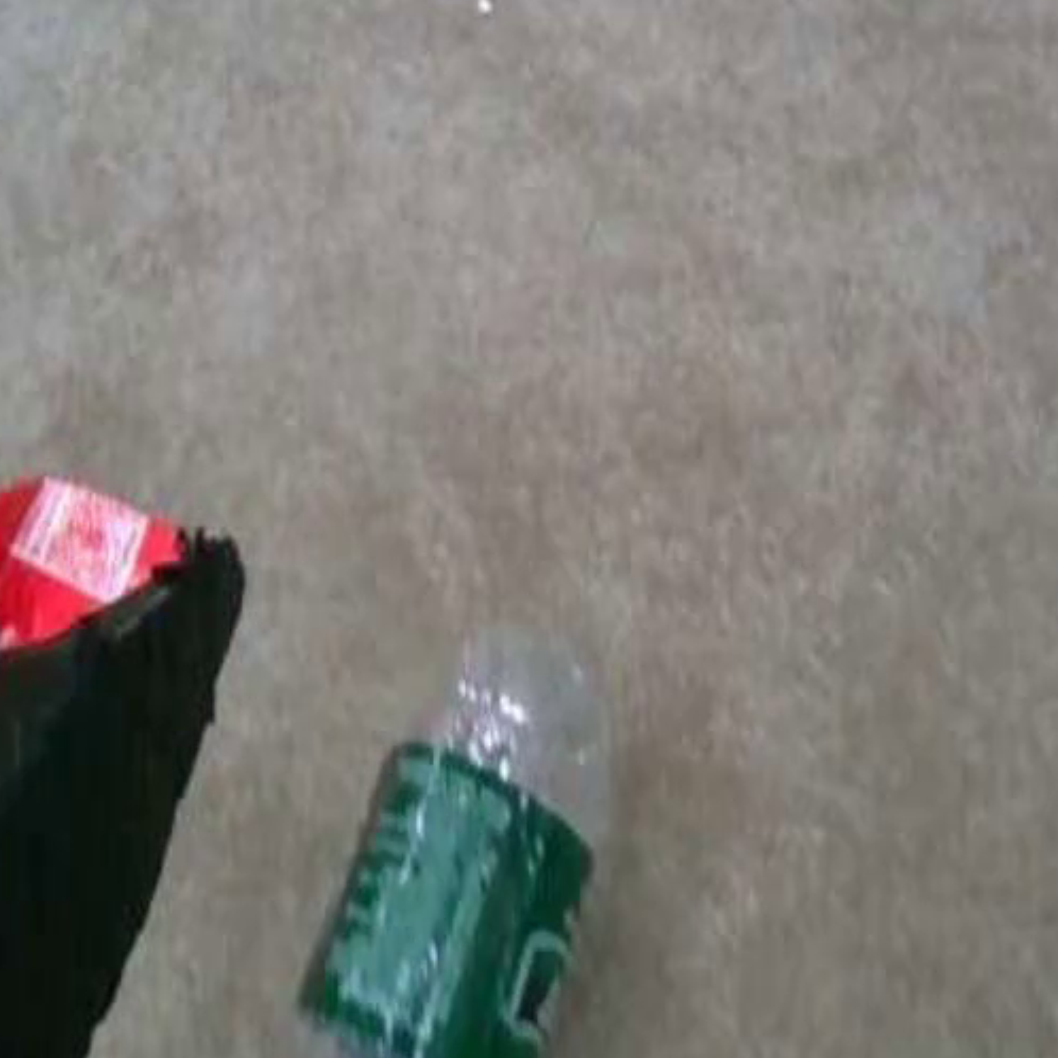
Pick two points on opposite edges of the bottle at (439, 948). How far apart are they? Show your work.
Real size ≈ 5.5 cm
Edges: (331, 920), (559, 980)
Size in the image = √((559 - 331)² + (980 - 920)²) = 236 px
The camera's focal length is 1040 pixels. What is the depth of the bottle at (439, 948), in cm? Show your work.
Depth = focal length · real size / size in the image = 1040 · 5.5 / 236 = 24.2 cm
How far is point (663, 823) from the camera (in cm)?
30.8
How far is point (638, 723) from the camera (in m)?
0.322
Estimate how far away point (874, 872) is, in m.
0.297
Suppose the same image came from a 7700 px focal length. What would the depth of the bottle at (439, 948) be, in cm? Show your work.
Depth = focal length · real size / size in the image = 7700 · 5.5 / 236 = 179.4 cm
